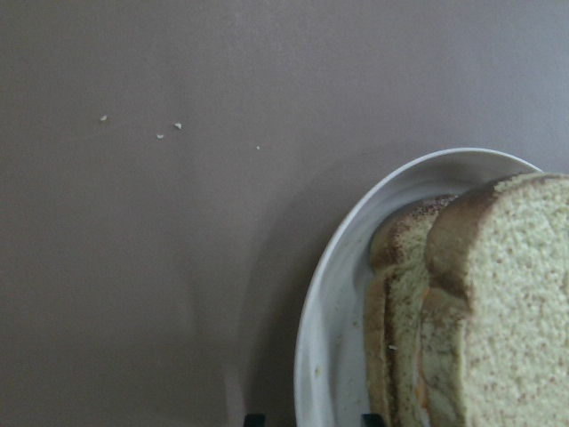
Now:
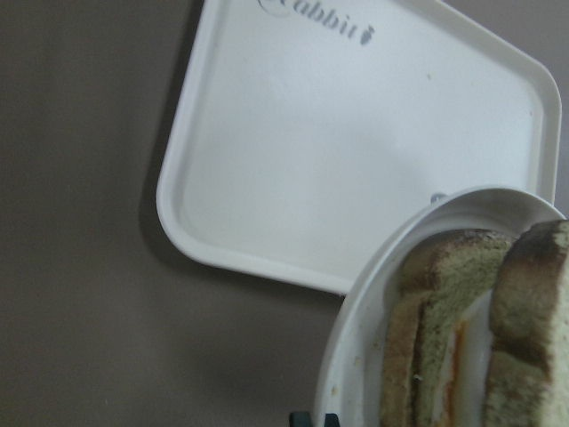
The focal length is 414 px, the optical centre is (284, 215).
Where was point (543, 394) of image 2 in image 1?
moved
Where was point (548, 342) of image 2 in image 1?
moved
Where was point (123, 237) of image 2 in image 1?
out of view
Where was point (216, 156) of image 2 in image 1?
out of view
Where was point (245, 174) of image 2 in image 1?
out of view
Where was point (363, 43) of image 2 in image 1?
out of view
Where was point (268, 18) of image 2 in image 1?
out of view
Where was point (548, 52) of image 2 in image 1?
out of view
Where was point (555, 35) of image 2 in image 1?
out of view
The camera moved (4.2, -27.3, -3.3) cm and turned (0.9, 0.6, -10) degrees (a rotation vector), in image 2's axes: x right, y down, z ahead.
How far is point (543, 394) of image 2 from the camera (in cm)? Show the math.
Match in image 1: it moved, so can't triangulate
Depth ≈ 13.5 cm
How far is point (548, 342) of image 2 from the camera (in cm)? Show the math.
Match in image 1: it moved, so can't triangulate
Depth ≈ 13.8 cm
